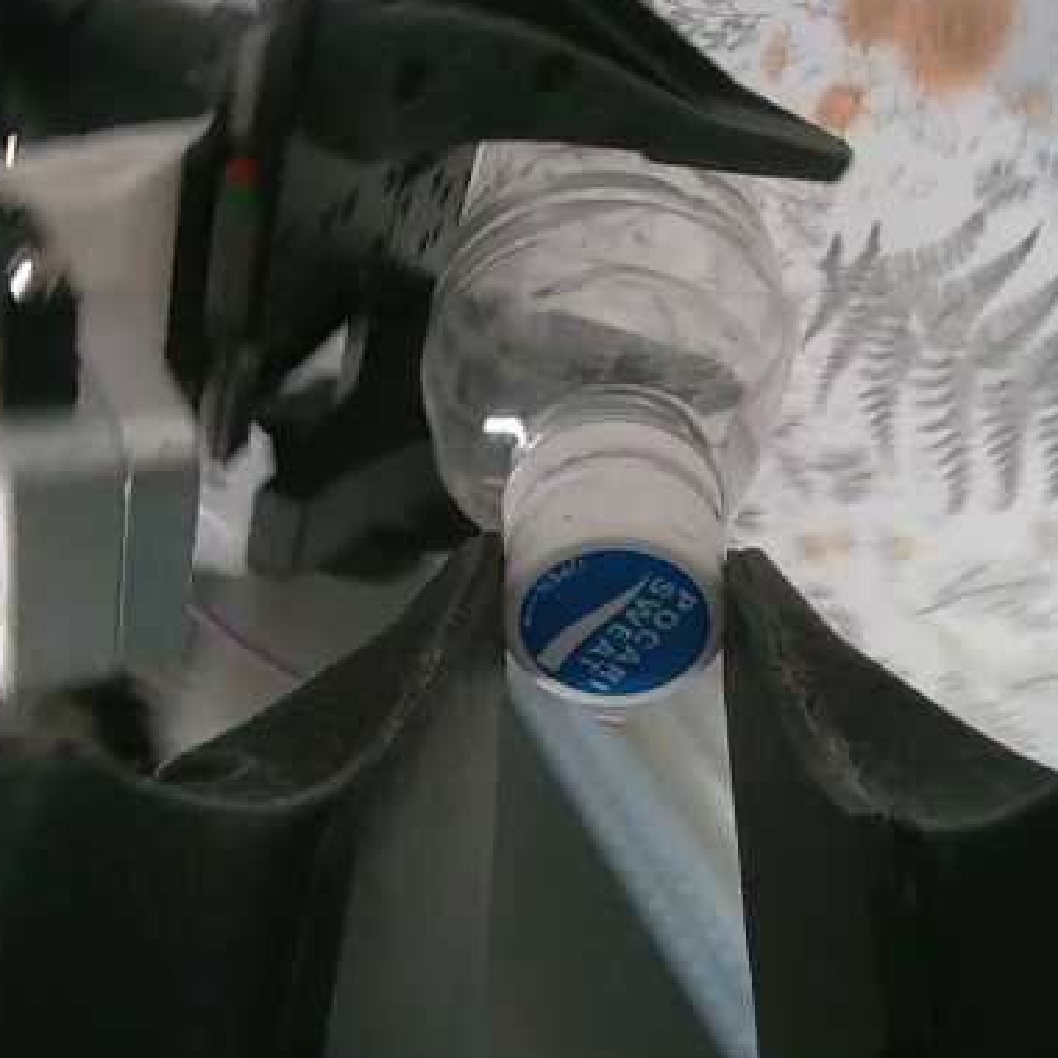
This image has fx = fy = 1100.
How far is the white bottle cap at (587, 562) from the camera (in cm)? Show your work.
Real size: about 2.7 cm
Endpoints: (508, 562), (722, 562)
Apparent size = 722 - 508 = 214 px
Distance = focal length * real size / apparent size = 1100 * 2.7 / 214 = 13.9 cm
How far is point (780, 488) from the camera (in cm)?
44.7
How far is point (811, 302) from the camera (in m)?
0.439
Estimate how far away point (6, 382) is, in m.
0.122
